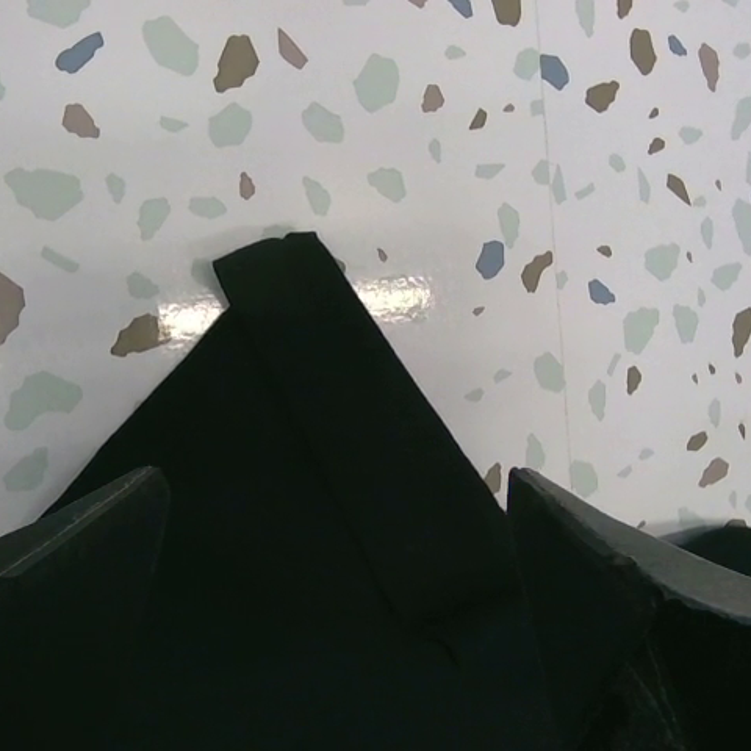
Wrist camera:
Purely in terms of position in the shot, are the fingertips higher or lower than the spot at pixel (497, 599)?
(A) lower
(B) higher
B
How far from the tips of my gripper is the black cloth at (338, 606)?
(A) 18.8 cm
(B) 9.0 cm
B
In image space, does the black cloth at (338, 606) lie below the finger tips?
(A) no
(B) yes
B
